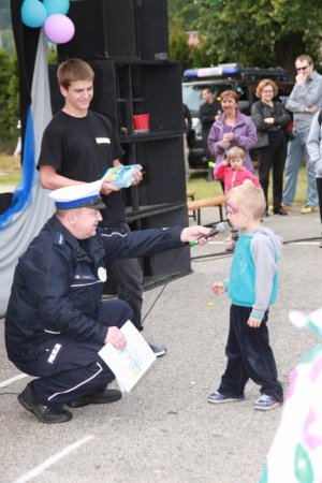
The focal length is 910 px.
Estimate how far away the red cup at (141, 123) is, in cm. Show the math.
Opposite edges: (141, 113), (141, 132)
Actual size: about 17.3 cm
Apparent size = 132 - 113 = 19 px
Distance from the camera = focal length * actual size / apparent size = 910 * 17.3 / 19 = 828.6 cm
